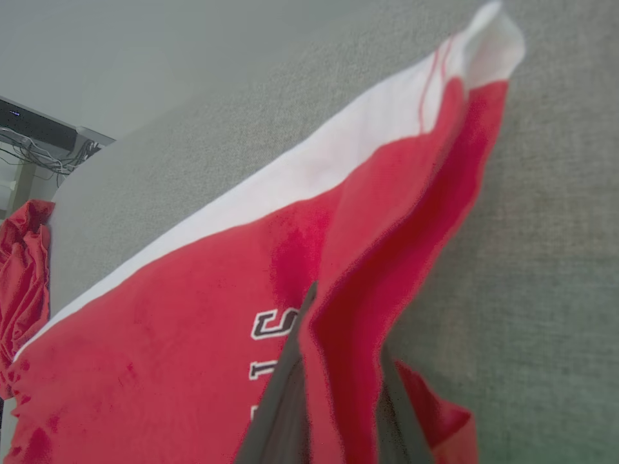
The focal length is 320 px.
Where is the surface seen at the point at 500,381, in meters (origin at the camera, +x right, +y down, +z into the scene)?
(0.047, 0.037, 0.073)

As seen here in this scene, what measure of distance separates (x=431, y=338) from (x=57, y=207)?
503 mm

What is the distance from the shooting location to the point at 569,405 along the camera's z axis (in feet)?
0.207

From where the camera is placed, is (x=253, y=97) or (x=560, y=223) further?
(x=253, y=97)

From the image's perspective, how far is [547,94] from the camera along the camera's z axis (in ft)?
0.297

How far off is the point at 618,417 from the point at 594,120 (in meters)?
0.073

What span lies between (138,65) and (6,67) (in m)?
0.322

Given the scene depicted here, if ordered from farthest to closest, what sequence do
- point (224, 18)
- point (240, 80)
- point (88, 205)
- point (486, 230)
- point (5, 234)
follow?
point (224, 18)
point (5, 234)
point (88, 205)
point (240, 80)
point (486, 230)

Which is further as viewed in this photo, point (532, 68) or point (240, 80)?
point (240, 80)

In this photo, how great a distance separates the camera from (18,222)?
1.367ft

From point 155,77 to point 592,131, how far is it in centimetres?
77.4

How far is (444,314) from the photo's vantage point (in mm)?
86

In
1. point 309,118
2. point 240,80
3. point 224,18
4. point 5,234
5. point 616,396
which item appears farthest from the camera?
point 224,18

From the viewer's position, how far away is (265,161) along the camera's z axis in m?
0.163

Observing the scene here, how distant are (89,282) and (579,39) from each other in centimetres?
32.2

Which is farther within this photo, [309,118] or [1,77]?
[1,77]

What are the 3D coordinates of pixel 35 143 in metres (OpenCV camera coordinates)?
(-1.303, -0.420, 1.592)

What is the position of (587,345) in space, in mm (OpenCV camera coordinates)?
(63, 25, 65)

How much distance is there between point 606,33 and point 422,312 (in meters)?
0.096

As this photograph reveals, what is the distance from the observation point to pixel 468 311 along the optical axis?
8.2cm

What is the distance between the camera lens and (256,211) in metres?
0.148

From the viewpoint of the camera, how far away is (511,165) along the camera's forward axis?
0.293 feet

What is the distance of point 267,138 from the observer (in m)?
0.170
